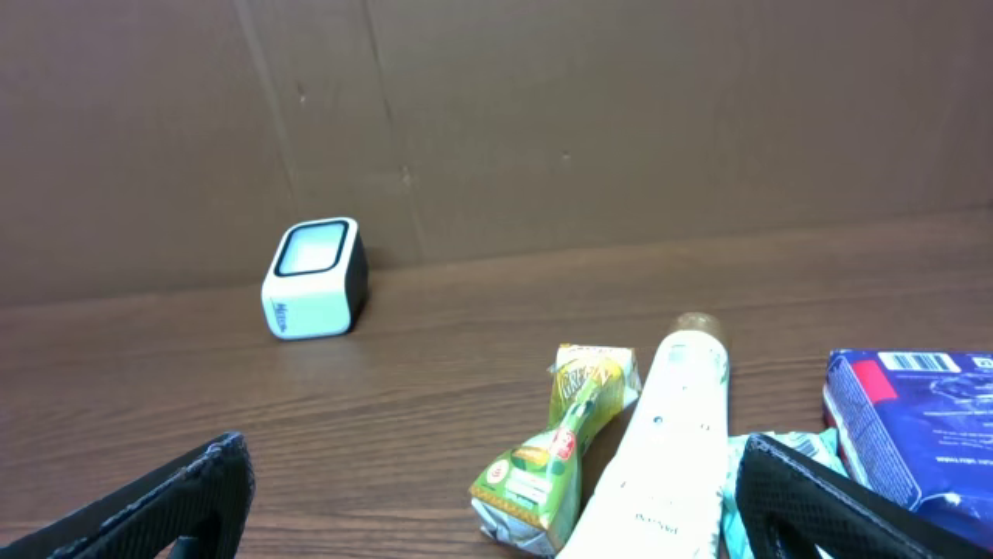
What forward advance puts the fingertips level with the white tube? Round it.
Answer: 11 cm.
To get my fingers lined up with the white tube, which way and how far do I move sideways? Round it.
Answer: 8 cm to the right.
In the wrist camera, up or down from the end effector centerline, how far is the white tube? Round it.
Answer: 14 cm down.
